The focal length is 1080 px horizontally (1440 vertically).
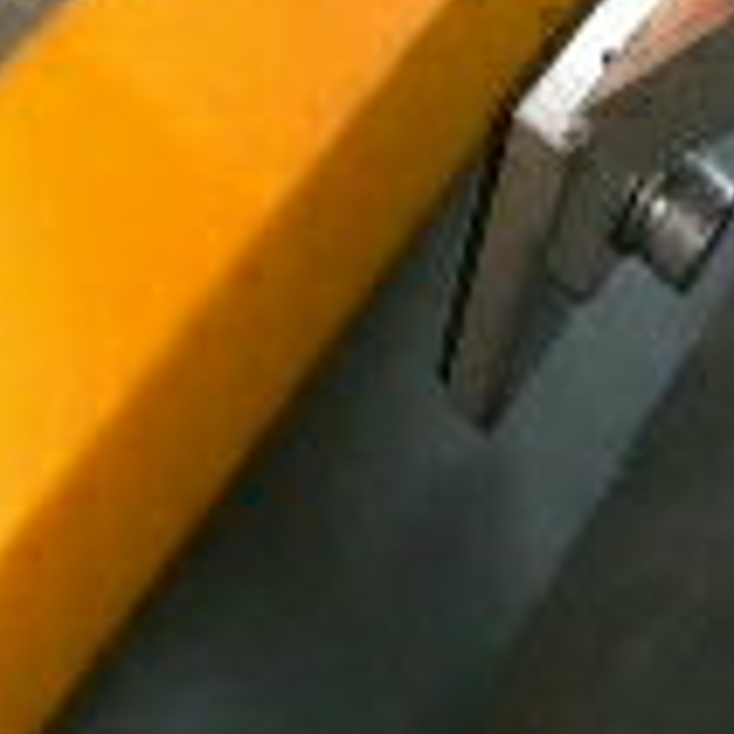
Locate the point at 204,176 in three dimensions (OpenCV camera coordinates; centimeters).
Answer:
(-1.9, -1.7, 12.5)

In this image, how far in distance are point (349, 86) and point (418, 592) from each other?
5.1 centimetres

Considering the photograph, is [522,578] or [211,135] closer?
[211,135]

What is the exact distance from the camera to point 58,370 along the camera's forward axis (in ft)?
0.37

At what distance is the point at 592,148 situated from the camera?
105 mm

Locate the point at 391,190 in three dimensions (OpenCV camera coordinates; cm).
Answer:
(0.3, -1.8, 15.1)

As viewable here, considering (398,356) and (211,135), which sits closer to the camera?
(211,135)

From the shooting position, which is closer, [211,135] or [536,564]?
[211,135]

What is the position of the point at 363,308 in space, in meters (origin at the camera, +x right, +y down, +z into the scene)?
(-0.001, -0.007, 0.164)

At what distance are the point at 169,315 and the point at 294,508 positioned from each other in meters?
0.04

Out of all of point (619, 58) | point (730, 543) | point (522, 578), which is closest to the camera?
point (619, 58)

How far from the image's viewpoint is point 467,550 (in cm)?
15.0

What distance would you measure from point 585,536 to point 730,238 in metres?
0.05

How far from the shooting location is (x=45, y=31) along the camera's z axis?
13.2 cm

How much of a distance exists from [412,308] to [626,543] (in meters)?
0.04

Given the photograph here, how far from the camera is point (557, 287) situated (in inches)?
4.85

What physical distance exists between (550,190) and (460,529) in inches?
2.05

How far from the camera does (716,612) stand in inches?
4.71

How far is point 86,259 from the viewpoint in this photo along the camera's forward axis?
0.12 meters

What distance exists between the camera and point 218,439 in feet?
0.45

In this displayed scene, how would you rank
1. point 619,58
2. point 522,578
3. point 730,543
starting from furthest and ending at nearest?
1. point 522,578
2. point 730,543
3. point 619,58

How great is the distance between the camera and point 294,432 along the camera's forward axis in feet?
0.51
